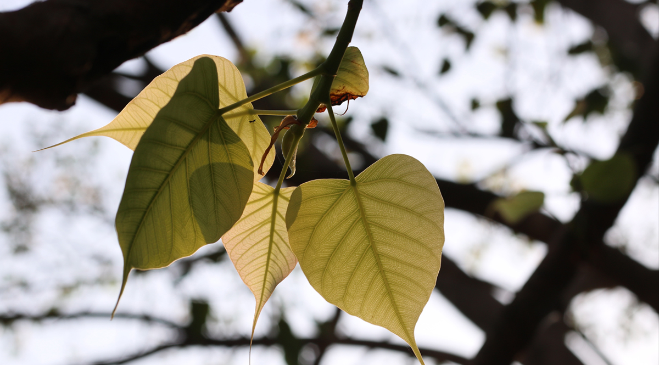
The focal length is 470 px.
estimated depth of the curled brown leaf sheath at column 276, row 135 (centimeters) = 19.5
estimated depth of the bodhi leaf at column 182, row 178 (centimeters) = 19.1
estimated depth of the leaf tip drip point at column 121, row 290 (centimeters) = 16.2
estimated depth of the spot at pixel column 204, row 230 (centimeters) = 19.0
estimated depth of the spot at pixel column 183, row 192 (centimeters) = 19.2
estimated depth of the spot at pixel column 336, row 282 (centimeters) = 23.2
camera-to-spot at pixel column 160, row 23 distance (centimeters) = 23.4
